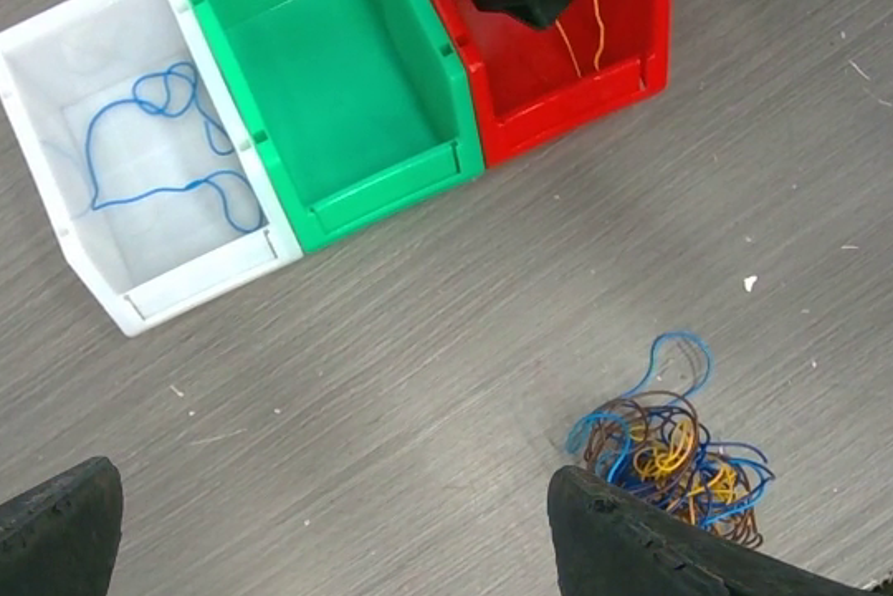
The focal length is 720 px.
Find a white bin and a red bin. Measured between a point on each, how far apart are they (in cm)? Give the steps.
White bin: pixel (141, 244), depth: about 47.2 cm
Red bin: pixel (556, 75), depth: about 46.0 cm
Gap in the image plane: about 29.2 cm
Depth gap = 47.2 - 46.0 = 1.2 cm
Straight-line distance = sqrt(gap in the image plane^2 + depth gap^2) = sqrt(29.2^2 + 1.2^2) = 29.2 cm
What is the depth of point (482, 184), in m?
0.461
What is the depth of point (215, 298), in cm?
46.8
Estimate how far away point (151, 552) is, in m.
0.461
